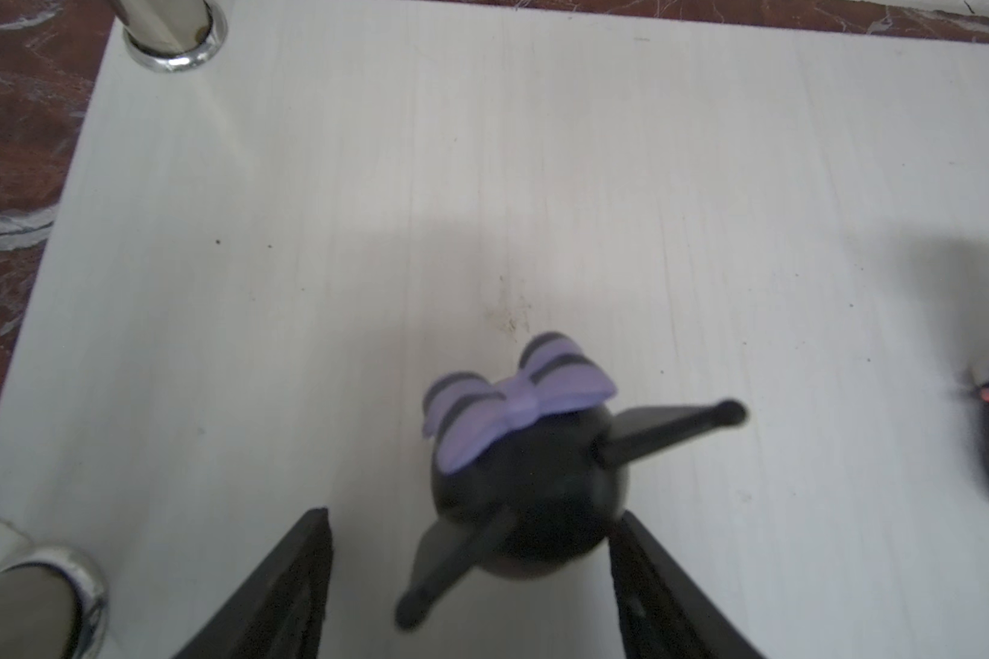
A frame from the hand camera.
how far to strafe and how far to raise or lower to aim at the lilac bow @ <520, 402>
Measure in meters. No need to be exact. Just 0.01 meters to the right and 0.05 meters up.
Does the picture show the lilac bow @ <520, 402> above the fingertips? Yes.
